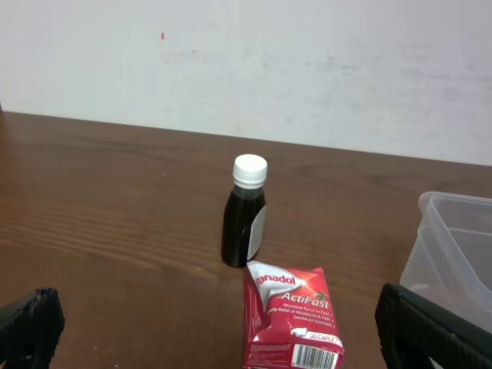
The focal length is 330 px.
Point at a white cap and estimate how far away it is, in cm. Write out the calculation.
Position in the image: (251, 165)
Endpoints: (250, 154), (250, 188)
Size in pixels = 188 − 154 = 34 px
Actual size ≈ 3.1 cm
Depth = focal length × actual size / size in pixels = 330 × 3.1 / 34 = 30.1 cm
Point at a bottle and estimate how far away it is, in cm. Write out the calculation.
Position in the image: (244, 216)
Endpoints: (226, 208), (264, 214)
Size in pixels = √((264 − 226)² + (214 − 208)²) = 38 px
Actual size ≈ 3.7 cm
Depth = focal length × actual size / size in pixels = 330 × 3.7 / 38 = 32.1 cm
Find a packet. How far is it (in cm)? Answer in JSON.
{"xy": [292, 332], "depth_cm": 23.7}
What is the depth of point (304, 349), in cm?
23.8
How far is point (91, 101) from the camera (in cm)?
65.0
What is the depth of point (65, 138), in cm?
59.2
